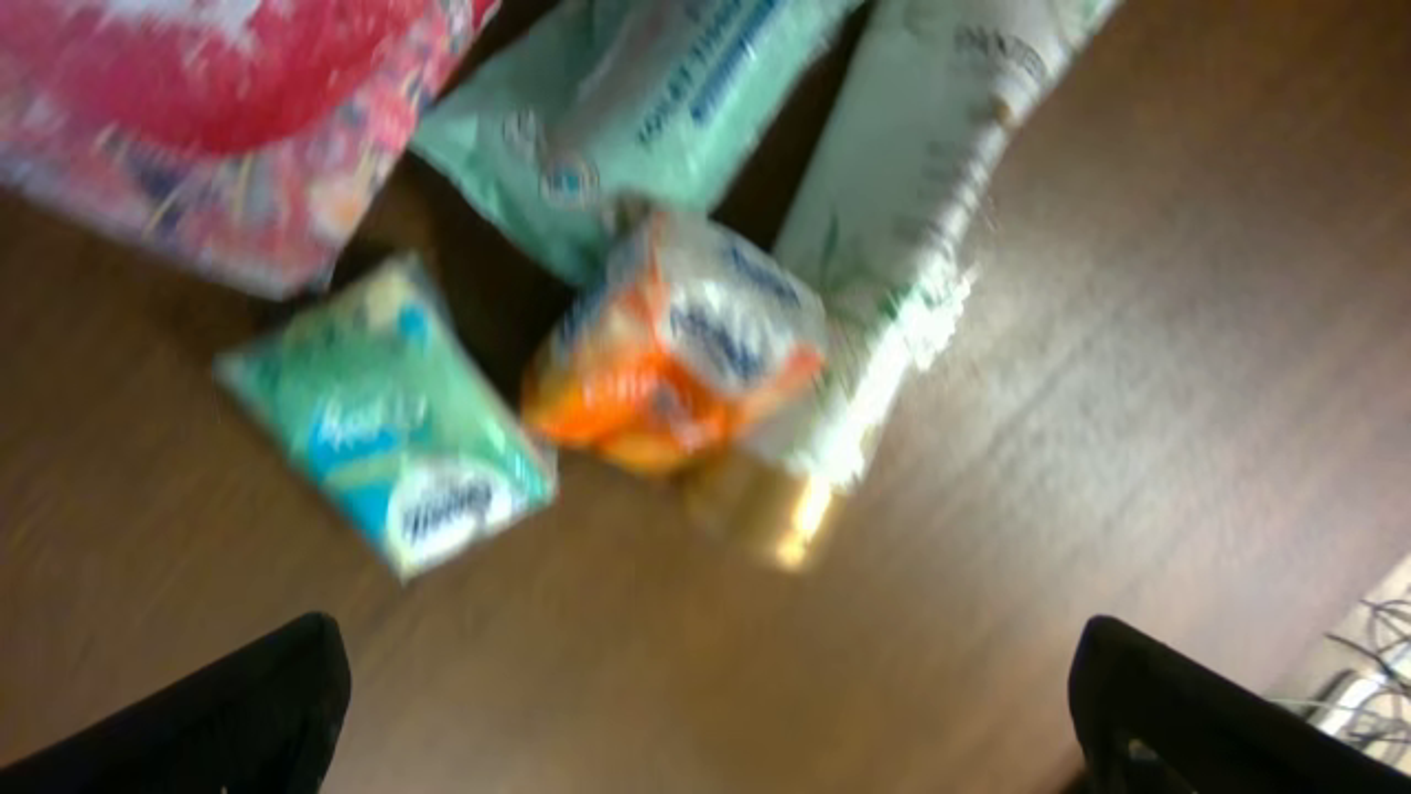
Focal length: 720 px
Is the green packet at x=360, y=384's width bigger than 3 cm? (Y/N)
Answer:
Y
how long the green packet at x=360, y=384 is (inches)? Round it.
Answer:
~3 in
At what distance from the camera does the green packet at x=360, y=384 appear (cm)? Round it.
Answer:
~17 cm
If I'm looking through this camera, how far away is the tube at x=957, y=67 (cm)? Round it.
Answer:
~18 cm
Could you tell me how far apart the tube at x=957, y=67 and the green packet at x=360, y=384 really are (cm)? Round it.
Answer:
~17 cm
